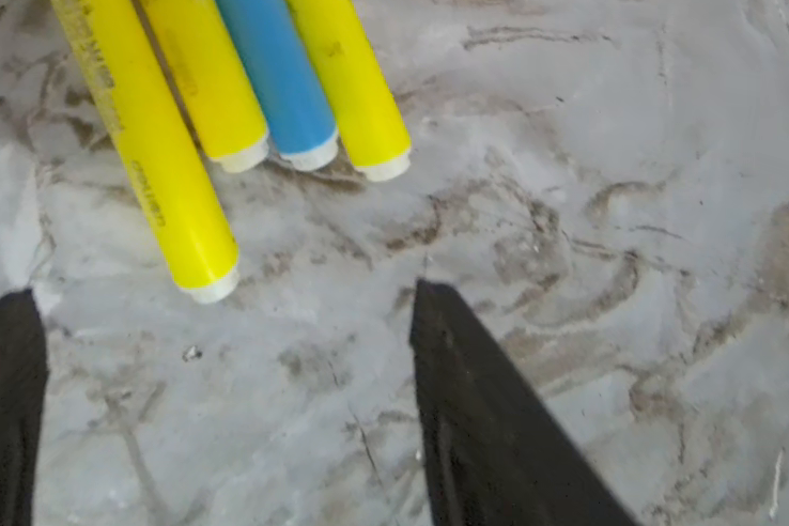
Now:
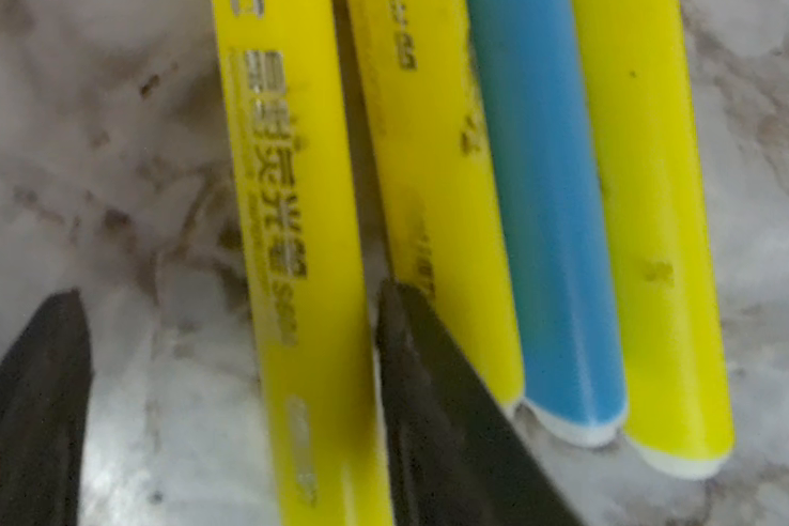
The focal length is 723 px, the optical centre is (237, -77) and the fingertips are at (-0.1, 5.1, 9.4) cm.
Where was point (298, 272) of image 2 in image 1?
[109, 85]
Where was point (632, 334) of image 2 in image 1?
[330, 92]
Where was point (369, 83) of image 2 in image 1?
out of view
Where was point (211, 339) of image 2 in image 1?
[75, 166]
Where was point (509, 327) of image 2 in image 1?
[248, 99]
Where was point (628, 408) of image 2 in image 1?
[337, 136]
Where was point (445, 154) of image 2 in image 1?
[179, 0]
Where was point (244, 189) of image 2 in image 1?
[74, 56]
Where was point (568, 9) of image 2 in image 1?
out of view
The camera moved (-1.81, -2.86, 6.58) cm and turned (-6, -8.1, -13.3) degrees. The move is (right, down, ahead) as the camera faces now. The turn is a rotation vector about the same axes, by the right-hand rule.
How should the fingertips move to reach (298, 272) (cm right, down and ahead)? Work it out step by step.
Same point in image 1: (109, 85)
Lens distortion: small
With the camera's turn undone = (109, 85) rotated by (6, 8.1, 13.3) degrees = (189, -15)
Shift in y = -15 - 272 = -287 px
Pixels from centre = -15 - (-77) = 62 px
Depth = (focal length * move down - pixels from centre * move ahead) / shift = (723 * (-2.86) - 62 * 6.58) / (-287) = (-2067.78 - 407.96) / (-287) = -2475.74 / (-287) = 8.6 cm
Right of the camera ~ 0.7 cm
Down from the camera ~ 3.9 cm
From the fingertips = (right, down, depth) - fingertips = (0.7, 3.9, 8.6) - (-0.1, 5.1, 9.4) = (0.8, -1.2, -0.8) cm
Would closing now pinch that exact spot? maybe
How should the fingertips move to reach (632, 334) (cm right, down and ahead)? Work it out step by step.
Same point in image 1: (330, 92)
Lens distortion: small
With the camera's turn undone = (330, 92) rotated by (6, 8.1, 13.3) degrees = (399, 46)
Shift in y = 46 - 334 = -288 px
Pixels from centre = 46 - (-77) = 123 px
Depth = (focal length * move down - pixels from centre * move ahead) / shift = (723 * (-2.86) - 123 * 6.58) / (-288) = (-2067.78 - 809.34) / (-288) = -2877.12 / (-288) = 10.0 cm
Right of the camera ~ 5.5 cm
Down from the camera ~ 5.3 cm
From the fingertips = (right, down, depth) - fingertips = (5.5, 5.3, 10.0) - (-0.1, 5.1, 9.4) = (5.6, 0.2, 0.6) cm
Would closing now pinch that exact spot? no
